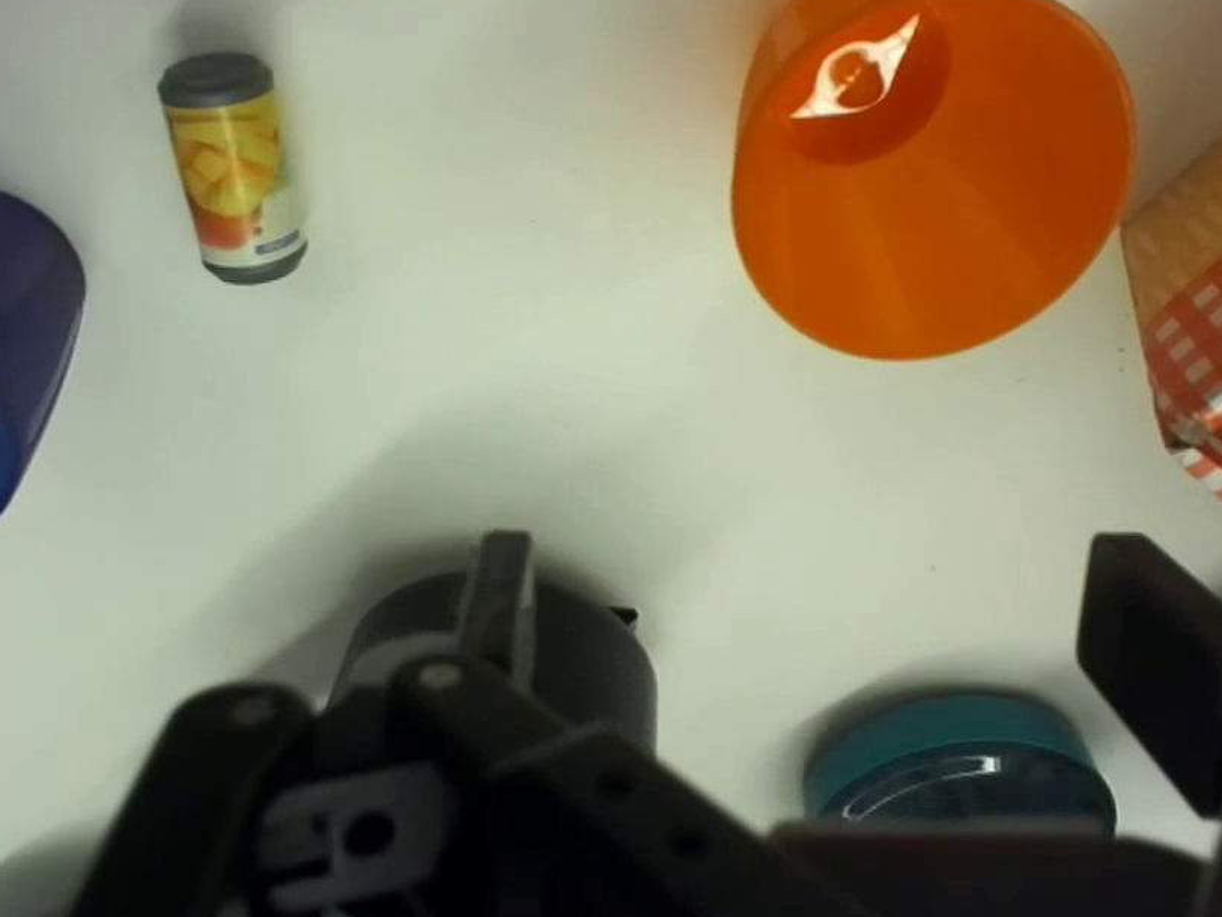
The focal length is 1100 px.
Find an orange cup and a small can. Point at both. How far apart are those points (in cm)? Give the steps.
Orange cup: at (938, 113), depth ~ 27.3 cm
Small can: at (215, 88), depth ~ 26.1 cm
Offset in the image plane ~ 17.4 cm
Depth offset = 27.3 - 26.1 = 1.2 cm
Distance = sqrt(offset in the image plane**2 + depth offset**2) = sqrt(17.4**2 + 1.2**2) = 17.4 cm
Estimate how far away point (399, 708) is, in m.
0.11
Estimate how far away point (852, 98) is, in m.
0.28
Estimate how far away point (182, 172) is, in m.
0.27
